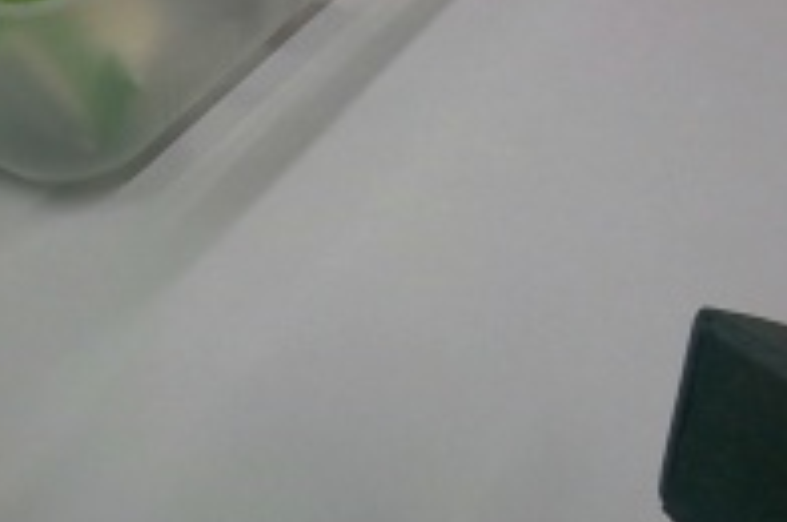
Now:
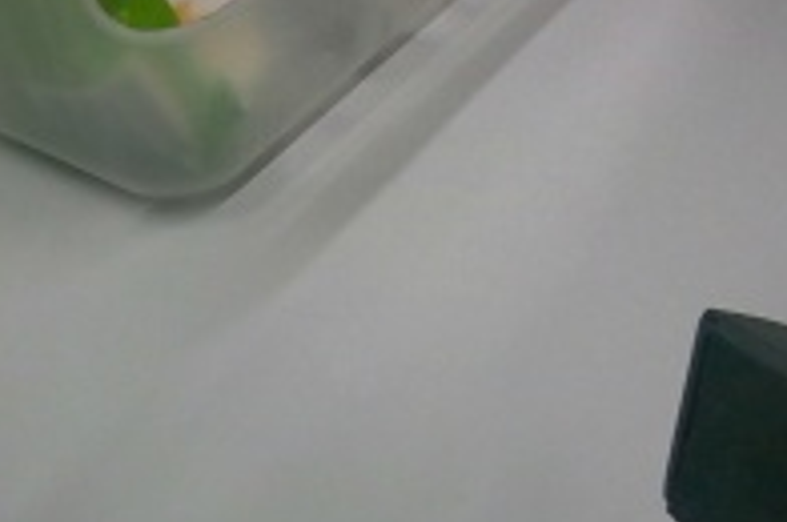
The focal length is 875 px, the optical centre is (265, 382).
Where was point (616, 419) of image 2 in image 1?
[530, 401]
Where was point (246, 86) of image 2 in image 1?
[138, 60]
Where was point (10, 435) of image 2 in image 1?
out of view
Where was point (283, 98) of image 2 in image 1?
[182, 72]
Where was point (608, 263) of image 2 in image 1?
[524, 235]
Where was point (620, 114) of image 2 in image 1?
[539, 79]
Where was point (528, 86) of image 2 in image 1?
[444, 52]
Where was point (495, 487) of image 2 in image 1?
[404, 479]
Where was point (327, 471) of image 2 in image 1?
[227, 469]
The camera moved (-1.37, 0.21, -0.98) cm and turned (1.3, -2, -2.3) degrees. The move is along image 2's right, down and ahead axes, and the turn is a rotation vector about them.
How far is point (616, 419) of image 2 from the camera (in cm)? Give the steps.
In image 1: (530, 401)
Lens distortion: small
With the camera's turn undone = (530, 401) rotated by (-1.3, 2, 2.3) degrees = (563, 433)
Parallax in x = 563 - 616 = -53 px
Pixels from centre = 563 - 265 = 298 px
Depth = (focal length · move right - pixels from centre · move ahead) / parallax = (875 · (-1.37) - 298 · (-0.98)) / (-53) = (-1198.75 - (-292.04)) / (-53) = -906.71 / (-53) = 17.1 cm
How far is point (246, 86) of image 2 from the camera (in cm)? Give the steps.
In image 1: (138, 60)
Lens distortion: small
With the camera's turn undone = (138, 60) rotated by (-1.3, 2, 2.3) degrees = (182, 79)
Parallax in x = 182 - 246 = -64 px
Pixels from centre = 182 - 265 = -83 px
Depth = (focal length · move right - pixels from centre · move ahead) / parallax = (875 · (-1.37) - (-83) · (-0.98)) / (-64) = (-1198.75 - 81.34) / (-64) = -1280.09 / (-64) = 20.0 cm
